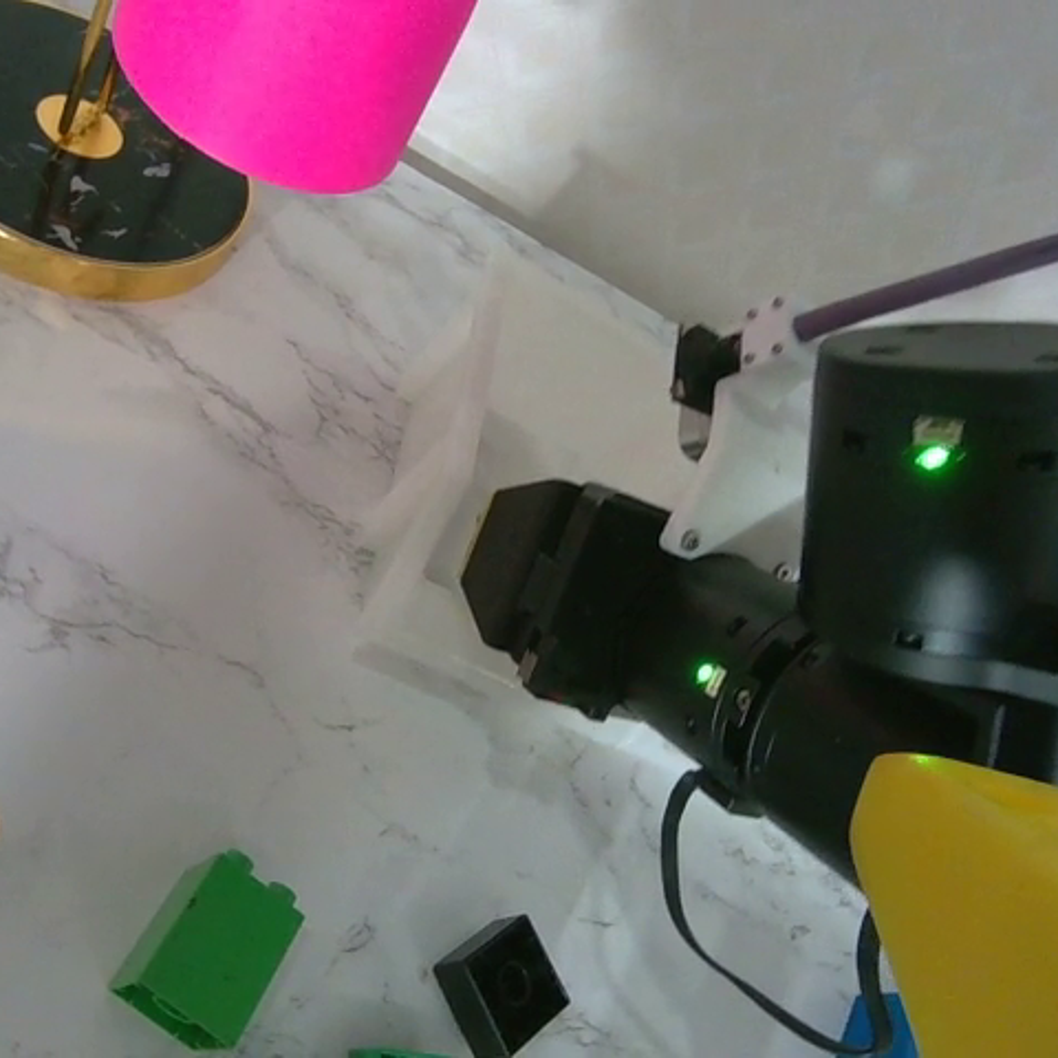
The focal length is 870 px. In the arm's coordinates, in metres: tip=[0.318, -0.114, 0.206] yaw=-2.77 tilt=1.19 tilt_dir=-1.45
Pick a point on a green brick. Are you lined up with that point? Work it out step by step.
Green brick: at (199, 970)
Where the gripper would land if lowered vertically: (39, 973)
Gap right in the image: about 0.034 m
Gap up in the image: about 0.001 m
Image right, in the arm's axes = (cos(yaw), sin(yaw)) = (cos(-2.77), sin(-2.77)) = (-0.932, -0.363)
Image up, in the arm's axes = (-sin(yaw), cos(yaw)) = (0.363, -0.932)
Move = gap right * image right + gap up * image up = 0.034 * (-0.932, -0.363) + 0.001 * (0.363, -0.932) = (-0.031, -0.013) m
Goal = tip + move = (0.318, -0.114) + (-0.031, -0.013) = (0.287, -0.127) m
Length of the move = sqrt((-0.031)^2 + (-0.013)^2) = 0.034 m
Lined up (within 0.02 m)? 0.034 >= 0.02, so no
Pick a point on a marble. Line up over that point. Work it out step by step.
Marble: at (42, 527)
Where the gripper would land if lowered vertically: (39, 973)
Gap right in the image: about -0.034 m
Gap up in the image: about 0.133 m
Image right, in the arm's axes = (cos(yaw), sin(yaw)) = (cos(-2.77), sin(-2.77)) = (-0.932, -0.363)
Image up, in the arm's axes = (-sin(yaw), cos(yaw)) = (0.363, -0.932)
Move = gap right * image right + gap up * image up = -0.034 * (-0.932, -0.363) + 0.133 * (0.363, -0.932) = (0.080, -0.112) m
Goal = tip + move = (0.318, -0.114) + (0.080, -0.112) = (0.398, -0.226) m
Length of the move = sqrt(0.080^2 + (-0.112)^2) = 0.138 m
Lined up before the move (within 0.02 m)? 0.138 >= 0.02, so no
